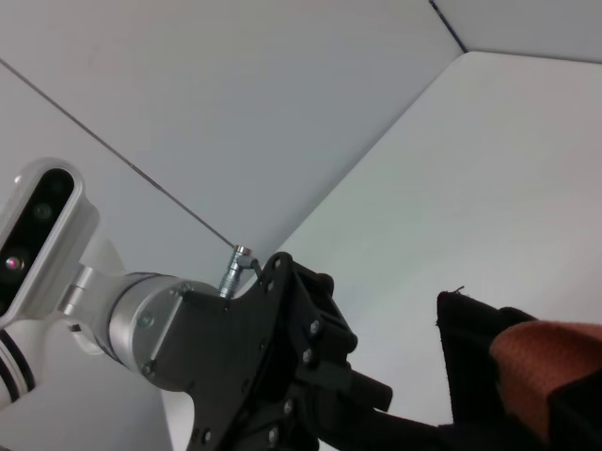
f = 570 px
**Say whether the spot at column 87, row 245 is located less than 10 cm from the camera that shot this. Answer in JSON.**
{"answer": false}

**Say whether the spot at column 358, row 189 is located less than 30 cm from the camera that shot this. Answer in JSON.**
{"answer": false}

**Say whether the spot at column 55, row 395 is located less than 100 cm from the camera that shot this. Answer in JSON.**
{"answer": true}

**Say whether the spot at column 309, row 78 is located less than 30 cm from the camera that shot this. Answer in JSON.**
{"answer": false}

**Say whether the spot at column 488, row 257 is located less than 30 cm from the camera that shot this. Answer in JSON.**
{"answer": false}

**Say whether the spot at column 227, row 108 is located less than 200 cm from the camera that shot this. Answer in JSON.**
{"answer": true}

